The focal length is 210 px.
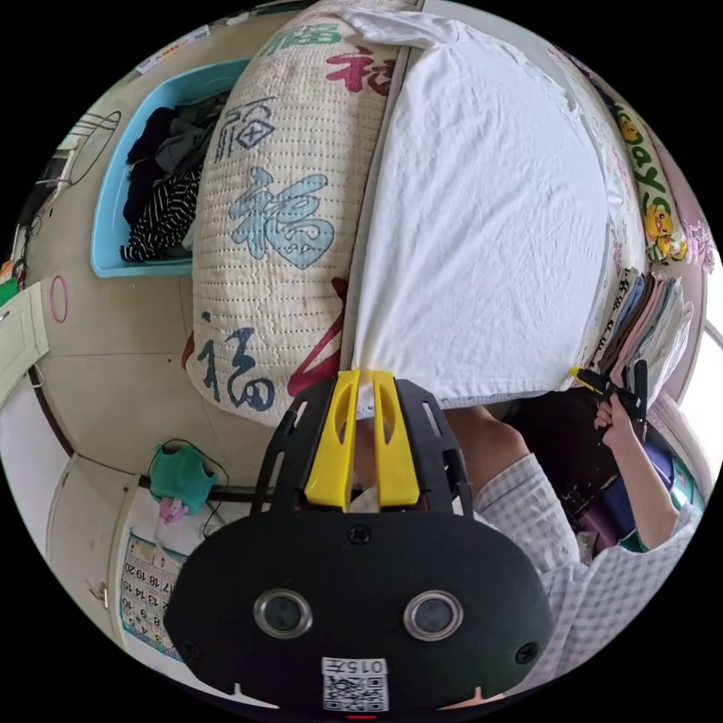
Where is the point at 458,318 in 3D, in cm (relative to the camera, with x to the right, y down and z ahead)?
(8.7, -4.6, 17.9)

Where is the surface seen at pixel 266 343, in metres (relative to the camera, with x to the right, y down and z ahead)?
(-0.076, -0.020, 0.157)

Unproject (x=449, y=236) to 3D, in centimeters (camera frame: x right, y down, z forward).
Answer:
(6.9, -10.6, 14.2)

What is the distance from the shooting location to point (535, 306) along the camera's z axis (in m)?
0.193

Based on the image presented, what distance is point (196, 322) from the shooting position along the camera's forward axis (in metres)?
0.160

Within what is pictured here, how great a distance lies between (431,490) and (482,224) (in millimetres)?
202

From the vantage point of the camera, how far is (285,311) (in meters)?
0.152

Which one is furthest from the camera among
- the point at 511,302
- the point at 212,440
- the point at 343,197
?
the point at 212,440

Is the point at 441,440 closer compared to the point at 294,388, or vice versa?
the point at 441,440

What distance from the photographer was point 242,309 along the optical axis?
0.467 ft

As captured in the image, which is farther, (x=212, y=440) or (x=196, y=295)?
(x=212, y=440)

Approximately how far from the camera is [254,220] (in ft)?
0.383

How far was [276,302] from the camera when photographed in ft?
0.487

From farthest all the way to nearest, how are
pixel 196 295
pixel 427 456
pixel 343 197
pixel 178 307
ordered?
pixel 178 307
pixel 196 295
pixel 343 197
pixel 427 456

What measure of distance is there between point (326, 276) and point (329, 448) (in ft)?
0.422

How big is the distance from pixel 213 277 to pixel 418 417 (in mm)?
175

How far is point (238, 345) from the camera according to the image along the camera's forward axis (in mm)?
153

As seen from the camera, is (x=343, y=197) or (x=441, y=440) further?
(x=343, y=197)

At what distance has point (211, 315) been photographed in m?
0.146

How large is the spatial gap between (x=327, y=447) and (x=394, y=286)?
0.398 feet

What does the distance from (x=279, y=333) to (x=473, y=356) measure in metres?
0.187

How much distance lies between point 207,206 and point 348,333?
0.540ft

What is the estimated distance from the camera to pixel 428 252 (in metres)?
0.145
